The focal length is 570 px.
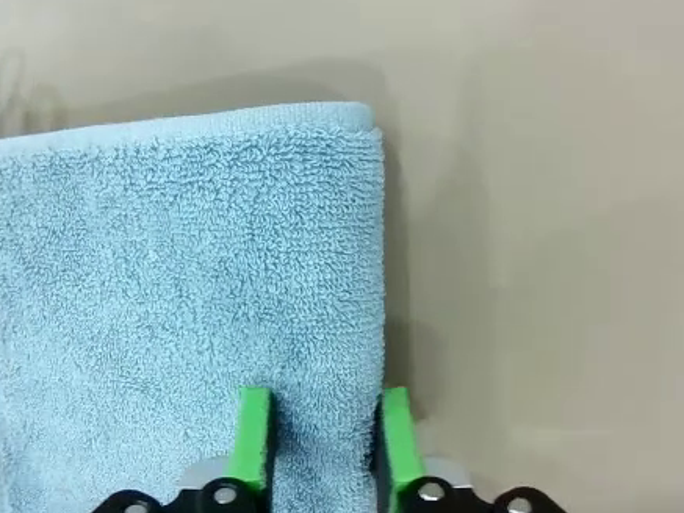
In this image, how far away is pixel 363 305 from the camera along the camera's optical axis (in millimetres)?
134

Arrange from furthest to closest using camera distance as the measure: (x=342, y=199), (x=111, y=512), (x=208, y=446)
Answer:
(x=208, y=446) → (x=342, y=199) → (x=111, y=512)

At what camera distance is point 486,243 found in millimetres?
148

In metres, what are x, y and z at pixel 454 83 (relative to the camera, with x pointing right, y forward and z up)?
(0.030, 0.143, 0.045)

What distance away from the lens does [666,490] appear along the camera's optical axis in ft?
0.47

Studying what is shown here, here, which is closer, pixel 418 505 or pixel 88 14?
pixel 418 505

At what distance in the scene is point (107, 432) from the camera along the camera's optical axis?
0.16 meters

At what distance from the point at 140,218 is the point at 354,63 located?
0.235 ft

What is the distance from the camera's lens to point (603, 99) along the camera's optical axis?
13.3cm

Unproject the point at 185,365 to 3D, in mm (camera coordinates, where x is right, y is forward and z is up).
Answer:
(-42, 149, -30)

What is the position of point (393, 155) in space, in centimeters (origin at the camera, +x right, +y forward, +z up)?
(1.4, 15.1, 2.7)

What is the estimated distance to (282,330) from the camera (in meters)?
0.14

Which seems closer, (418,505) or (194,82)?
(418,505)

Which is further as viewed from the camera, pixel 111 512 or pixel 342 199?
pixel 342 199

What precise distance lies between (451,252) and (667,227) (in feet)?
0.20

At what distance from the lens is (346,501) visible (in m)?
0.14

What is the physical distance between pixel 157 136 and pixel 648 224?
0.13 meters

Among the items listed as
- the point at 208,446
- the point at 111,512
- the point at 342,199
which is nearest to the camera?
the point at 111,512

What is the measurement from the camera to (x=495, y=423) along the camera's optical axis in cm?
15.5

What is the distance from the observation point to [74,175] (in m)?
0.15

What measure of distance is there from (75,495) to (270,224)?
0.12 m

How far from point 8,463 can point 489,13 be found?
0.696 feet

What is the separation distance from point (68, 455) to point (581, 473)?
16.3 centimetres
